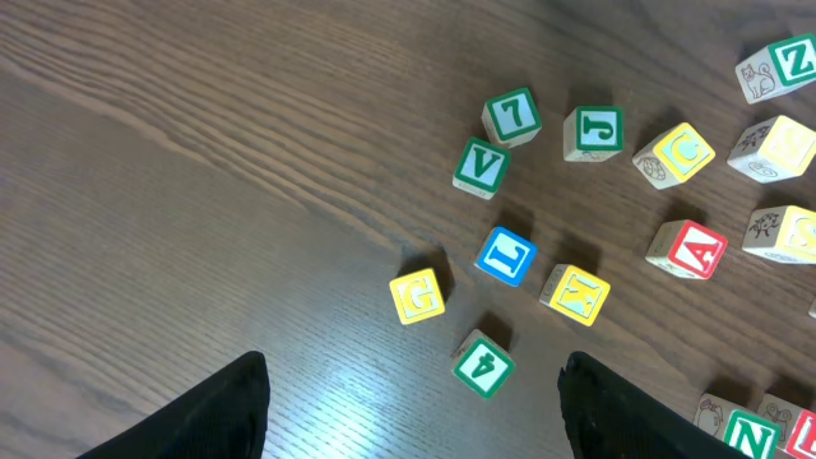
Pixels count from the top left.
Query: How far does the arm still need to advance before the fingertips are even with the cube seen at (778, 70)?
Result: 0.213 meters.
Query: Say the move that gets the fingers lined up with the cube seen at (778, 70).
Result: Right 0.238 meters, up 0.048 meters.
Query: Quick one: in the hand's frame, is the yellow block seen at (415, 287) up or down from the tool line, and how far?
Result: Down 0.081 meters.
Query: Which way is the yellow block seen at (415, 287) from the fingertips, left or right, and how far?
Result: Right 0.003 meters.
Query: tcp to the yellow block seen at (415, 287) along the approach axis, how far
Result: 0.156 meters.
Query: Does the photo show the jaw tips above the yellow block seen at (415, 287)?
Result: No.
